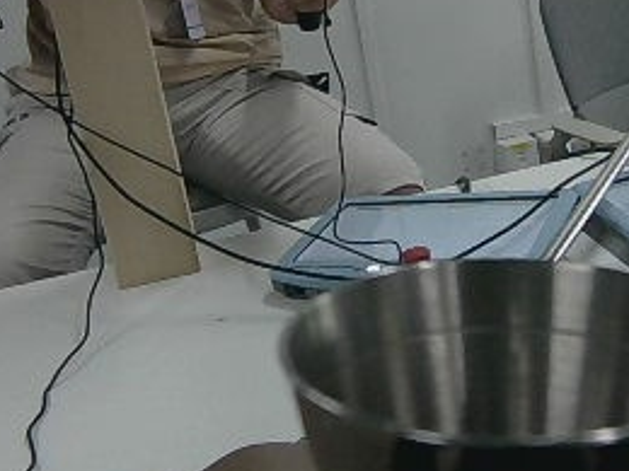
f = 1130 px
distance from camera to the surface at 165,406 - 3.4 ft
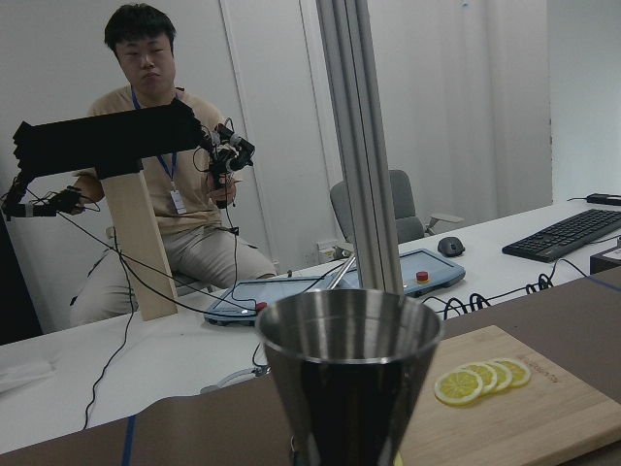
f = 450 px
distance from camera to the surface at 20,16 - 6.8 ft
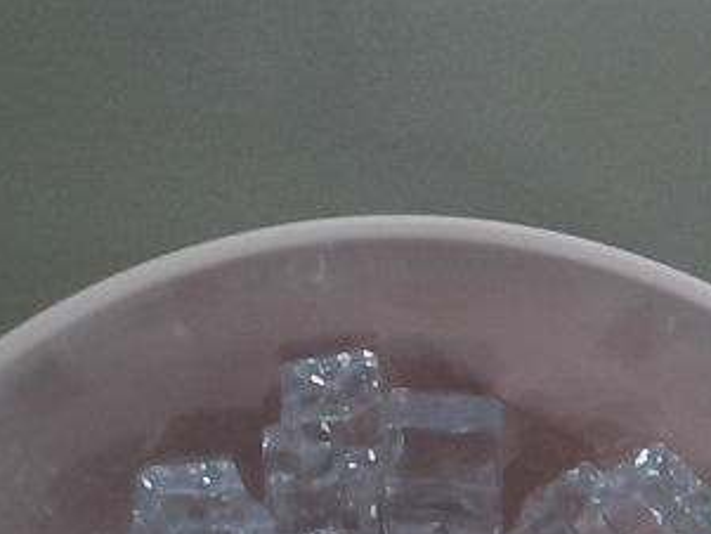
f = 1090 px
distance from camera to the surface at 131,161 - 0.8 ft
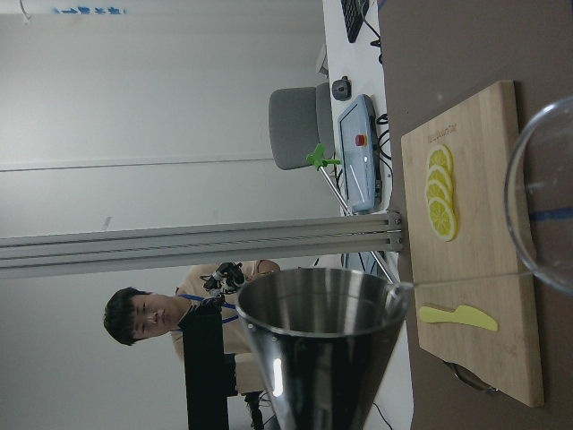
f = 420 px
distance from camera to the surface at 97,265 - 2.1 ft
